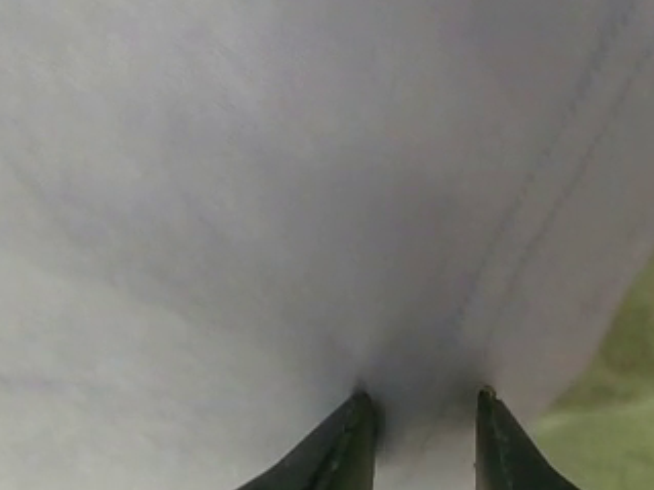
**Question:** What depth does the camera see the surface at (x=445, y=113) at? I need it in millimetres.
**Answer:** 118 millimetres

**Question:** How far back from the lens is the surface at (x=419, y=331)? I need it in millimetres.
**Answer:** 142 millimetres

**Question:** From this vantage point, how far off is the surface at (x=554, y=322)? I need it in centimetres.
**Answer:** 14.3 centimetres

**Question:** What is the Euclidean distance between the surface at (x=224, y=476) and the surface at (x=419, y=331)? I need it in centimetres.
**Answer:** 4.9 centimetres

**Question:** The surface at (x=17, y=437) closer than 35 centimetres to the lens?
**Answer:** Yes

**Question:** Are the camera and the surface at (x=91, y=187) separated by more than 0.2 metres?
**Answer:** No

